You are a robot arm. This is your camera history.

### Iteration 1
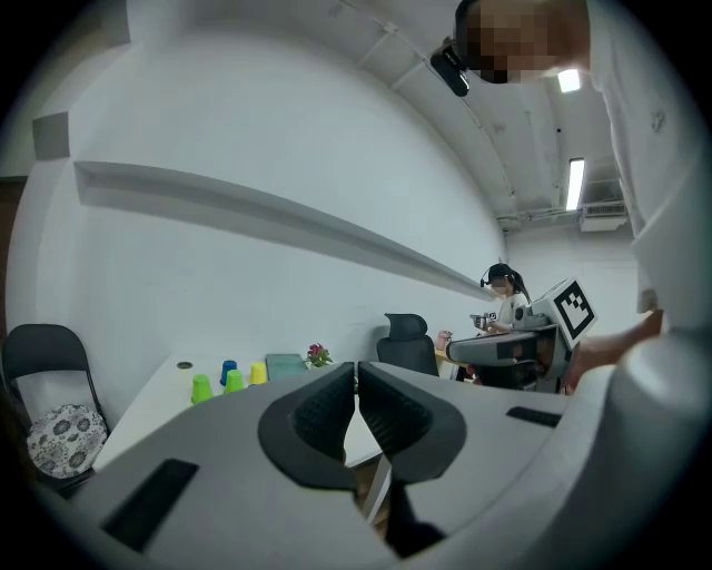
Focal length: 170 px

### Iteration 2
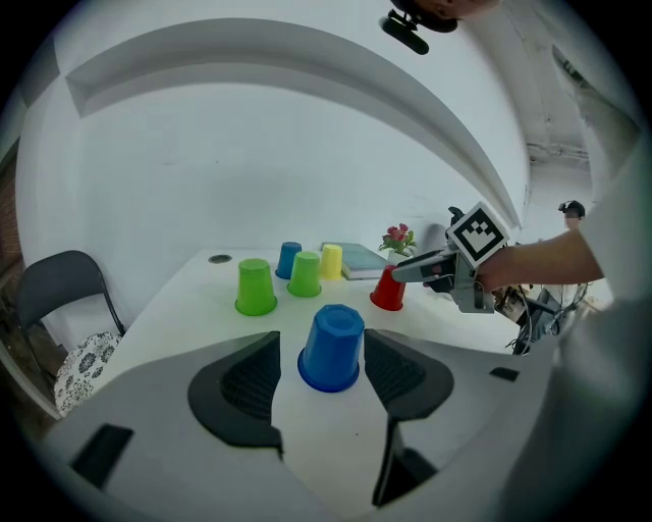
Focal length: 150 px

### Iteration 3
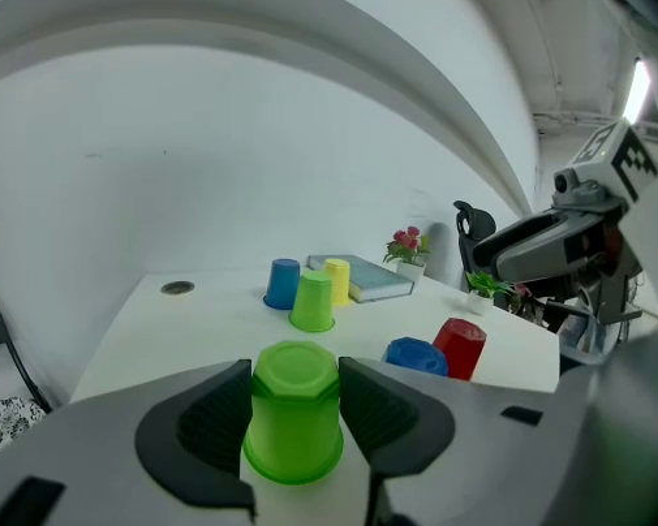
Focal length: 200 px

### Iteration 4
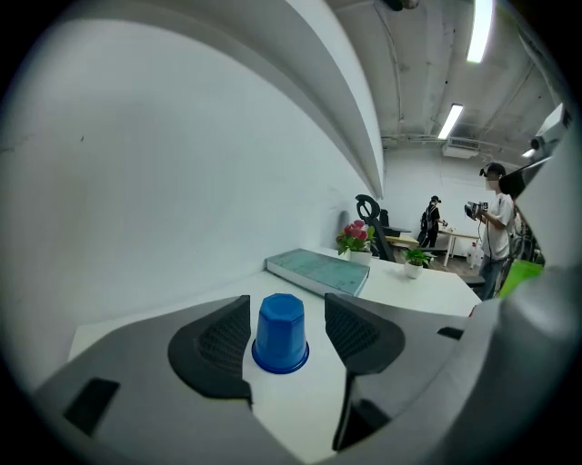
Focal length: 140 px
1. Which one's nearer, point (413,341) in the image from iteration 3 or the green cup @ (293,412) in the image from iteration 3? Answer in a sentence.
Checking point (413,341) in the image from iteration 3 against the green cup @ (293,412) in the image from iteration 3, the one with less depth is the green cup @ (293,412) in the image from iteration 3.
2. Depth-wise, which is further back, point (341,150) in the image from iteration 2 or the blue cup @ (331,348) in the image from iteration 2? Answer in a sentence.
Comparing point (341,150) in the image from iteration 2 with the blue cup @ (331,348) in the image from iteration 2, the object at greater depth is point (341,150) in the image from iteration 2.
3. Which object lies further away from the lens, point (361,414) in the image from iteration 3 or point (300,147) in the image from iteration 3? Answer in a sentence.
As for point (361,414) in the image from iteration 3 and point (300,147) in the image from iteration 3, the farther away is point (300,147) in the image from iteration 3.
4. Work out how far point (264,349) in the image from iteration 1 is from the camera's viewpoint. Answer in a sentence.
From the lens, point (264,349) in the image from iteration 1 is about 71.1 cm away.
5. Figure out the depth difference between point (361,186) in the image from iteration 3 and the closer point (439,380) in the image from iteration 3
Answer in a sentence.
Subtracting the depth of point (439,380) in the image from iteration 3 from that of point (361,186) in the image from iteration 3 gives 54.6 cm.
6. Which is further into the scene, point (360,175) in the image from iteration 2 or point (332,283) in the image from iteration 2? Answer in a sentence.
Comparing point (332,283) in the image from iteration 2 and point (360,175) in the image from iteration 2, the more distant object is point (360,175) in the image from iteration 2.
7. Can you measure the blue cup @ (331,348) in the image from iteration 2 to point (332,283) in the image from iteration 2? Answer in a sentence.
Measured point to point, the blue cup @ (331,348) in the image from iteration 2 and point (332,283) in the image from iteration 2 are 24.3 cm apart.
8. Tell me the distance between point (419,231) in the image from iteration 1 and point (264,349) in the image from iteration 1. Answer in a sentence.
From point (419,231) in the image from iteration 1 to point (264,349) in the image from iteration 1 it is 118.8 cm.
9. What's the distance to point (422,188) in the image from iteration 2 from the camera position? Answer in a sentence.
The depth of point (422,188) in the image from iteration 2 is 67.4 cm.
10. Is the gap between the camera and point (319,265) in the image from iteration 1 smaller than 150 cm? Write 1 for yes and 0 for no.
1
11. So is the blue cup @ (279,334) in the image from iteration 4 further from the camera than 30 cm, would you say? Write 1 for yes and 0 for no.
0
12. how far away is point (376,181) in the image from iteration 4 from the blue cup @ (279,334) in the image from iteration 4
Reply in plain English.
Straight-line distance, the blue cup @ (279,334) in the image from iteration 4 to point (376,181) in the image from iteration 4: 235.7 cm.
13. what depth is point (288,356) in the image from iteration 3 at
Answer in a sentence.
The camera is separated from point (288,356) in the image from iteration 3 by 10.9 cm.
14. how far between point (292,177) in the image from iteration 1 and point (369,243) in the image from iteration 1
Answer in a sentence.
Measured in 3D, the distance from point (292,177) in the image from iteration 1 to point (369,243) in the image from iteration 1 is 59.5 cm.
